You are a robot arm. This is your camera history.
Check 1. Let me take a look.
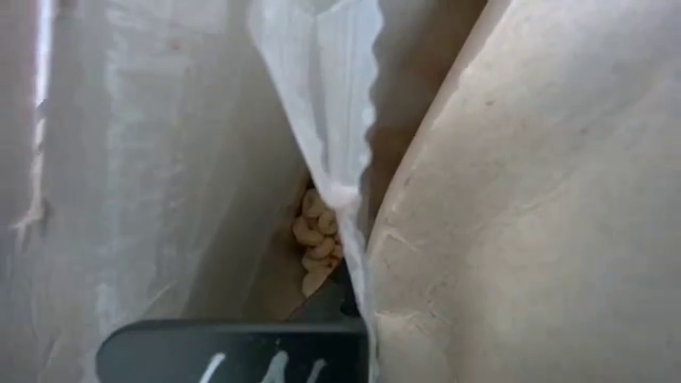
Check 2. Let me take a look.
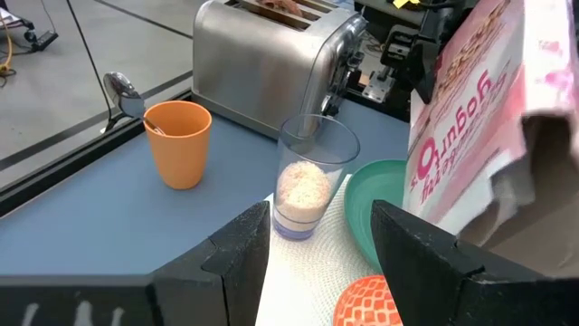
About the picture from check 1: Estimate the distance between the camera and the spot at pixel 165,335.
3.5 cm

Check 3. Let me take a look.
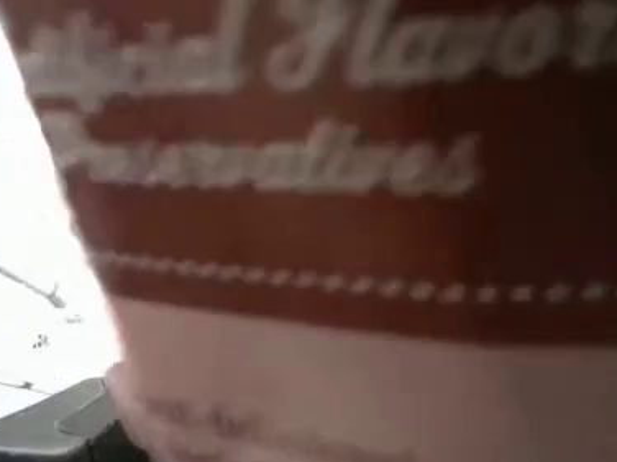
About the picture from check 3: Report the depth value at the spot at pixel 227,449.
6.6 cm

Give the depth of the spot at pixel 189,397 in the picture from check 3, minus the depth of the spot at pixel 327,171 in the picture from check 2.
-22.9 cm

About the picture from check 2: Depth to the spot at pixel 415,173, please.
27.1 cm

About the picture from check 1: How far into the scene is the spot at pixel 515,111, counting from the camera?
6.3 cm

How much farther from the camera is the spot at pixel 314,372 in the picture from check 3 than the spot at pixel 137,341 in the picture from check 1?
2.4 cm

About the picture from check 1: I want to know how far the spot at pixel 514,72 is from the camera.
6.2 cm

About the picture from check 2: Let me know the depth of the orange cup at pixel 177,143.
34.5 cm

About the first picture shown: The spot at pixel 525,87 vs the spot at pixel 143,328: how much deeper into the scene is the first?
2.8 cm

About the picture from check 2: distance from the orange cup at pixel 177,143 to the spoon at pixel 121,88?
8.2 cm

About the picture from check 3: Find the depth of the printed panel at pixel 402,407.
5.6 cm

